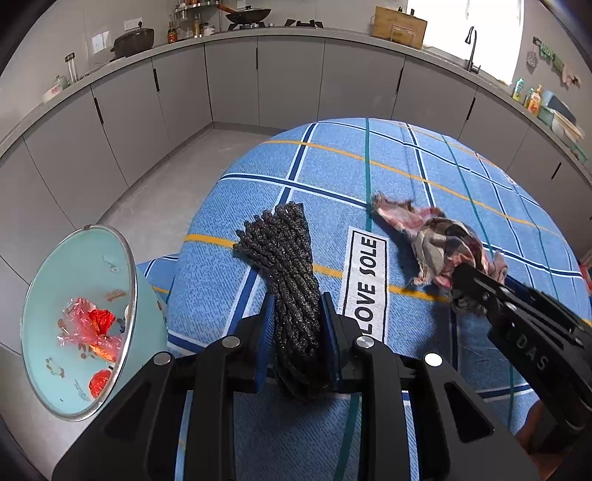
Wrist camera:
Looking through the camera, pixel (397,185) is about 233 millimetres away.
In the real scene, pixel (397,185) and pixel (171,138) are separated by 1455 millimetres, point to point.
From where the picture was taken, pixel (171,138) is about 1193 millimetres away.
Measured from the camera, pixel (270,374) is 110 millimetres away.
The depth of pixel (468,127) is 891 millimetres.
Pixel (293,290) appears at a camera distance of 119 millimetres.
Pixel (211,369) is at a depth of 62 millimetres.
